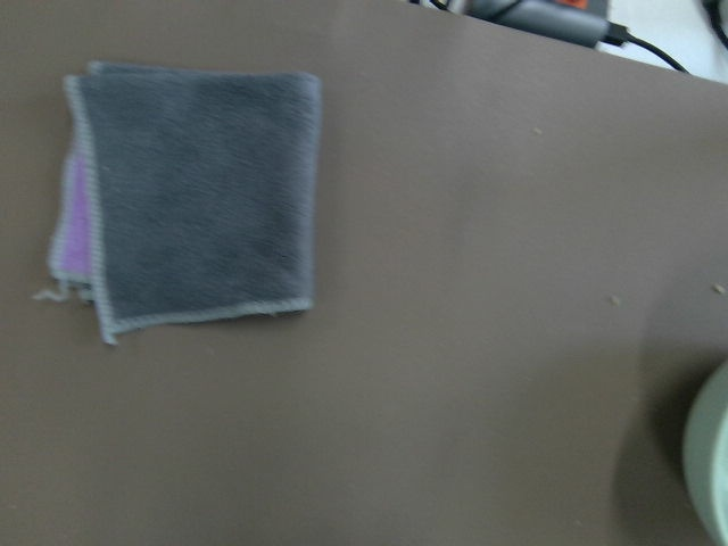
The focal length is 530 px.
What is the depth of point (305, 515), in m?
0.274
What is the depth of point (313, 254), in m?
0.274
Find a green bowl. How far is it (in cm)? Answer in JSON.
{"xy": [711, 461], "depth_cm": 23.9}
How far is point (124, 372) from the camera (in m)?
0.273
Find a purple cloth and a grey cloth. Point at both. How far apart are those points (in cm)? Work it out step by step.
Purple cloth: at (72, 222), depth ~ 26.8 cm
Grey cloth: at (206, 193), depth ~ 26.8 cm
Difference across the image ~ 7.0 cm
Depth difference = 26.8 - 26.8 = 0.0 cm
Distance = sqrt(difference across the image**2 + depth difference**2) = sqrt(7.0**2 + 0.0**2) = 7.0 cm
